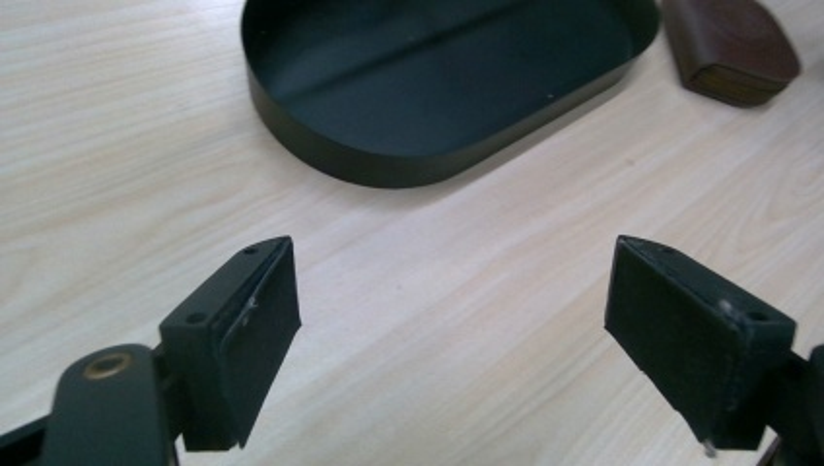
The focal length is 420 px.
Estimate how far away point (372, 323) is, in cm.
18.8
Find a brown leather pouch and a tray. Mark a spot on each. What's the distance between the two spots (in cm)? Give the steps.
Brown leather pouch: pixel (737, 59), depth ≈ 29.3 cm
Tray: pixel (399, 86), depth ≈ 25.1 cm
Offset in the image plane ≈ 23.8 cm
Depth offset = 29.3 - 25.1 = 4.2 cm
Total distance = sqrt(offset in the image plane^2 + depth offset^2) = sqrt(23.8^2 + 4.2^2) = 24.2 cm
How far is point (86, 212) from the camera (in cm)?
18.3
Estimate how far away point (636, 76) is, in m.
0.305
